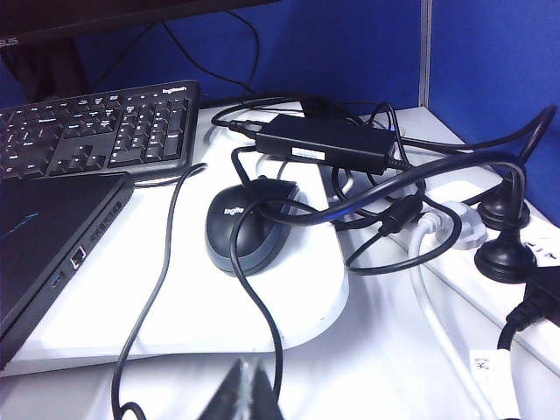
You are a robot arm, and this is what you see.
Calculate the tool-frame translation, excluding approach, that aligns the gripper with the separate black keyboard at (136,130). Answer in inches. 6.3 inches to the left and 2.9 inches down.
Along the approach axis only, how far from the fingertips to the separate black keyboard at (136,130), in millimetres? 351 millimetres.
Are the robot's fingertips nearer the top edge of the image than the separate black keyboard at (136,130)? No.
